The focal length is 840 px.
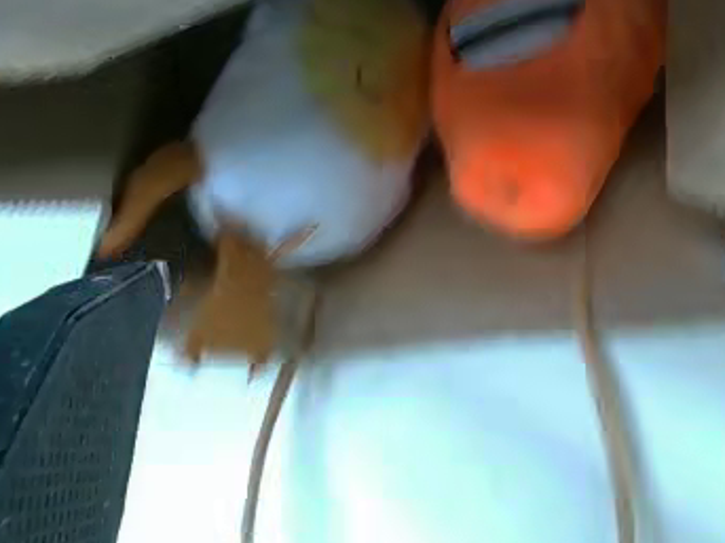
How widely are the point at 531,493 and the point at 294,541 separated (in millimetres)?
56

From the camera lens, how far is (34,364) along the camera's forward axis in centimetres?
7.0

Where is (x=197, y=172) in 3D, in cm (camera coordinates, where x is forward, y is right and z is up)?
(18.4, -3.6, 2.2)

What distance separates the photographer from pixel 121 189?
0.599ft

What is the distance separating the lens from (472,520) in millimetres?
180

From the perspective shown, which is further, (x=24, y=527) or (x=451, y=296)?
(x=451, y=296)

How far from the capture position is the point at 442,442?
19.0 cm

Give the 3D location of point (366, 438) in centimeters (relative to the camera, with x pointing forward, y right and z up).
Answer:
(19.8, 0.1, -3.8)

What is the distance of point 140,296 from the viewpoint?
9.4 centimetres

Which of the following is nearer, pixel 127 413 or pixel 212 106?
pixel 127 413

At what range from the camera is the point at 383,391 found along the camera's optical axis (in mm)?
200

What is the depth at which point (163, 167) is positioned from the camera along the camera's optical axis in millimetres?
183

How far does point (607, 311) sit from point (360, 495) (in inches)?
2.71

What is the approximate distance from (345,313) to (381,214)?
1.25 inches

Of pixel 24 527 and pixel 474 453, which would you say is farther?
pixel 474 453

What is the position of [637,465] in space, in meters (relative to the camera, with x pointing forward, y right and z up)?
(0.169, 0.054, -0.038)

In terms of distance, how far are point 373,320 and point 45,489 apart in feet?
0.467

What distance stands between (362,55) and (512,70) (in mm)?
34

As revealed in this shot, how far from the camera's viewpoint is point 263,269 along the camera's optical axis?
0.185 meters

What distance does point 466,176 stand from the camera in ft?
0.583
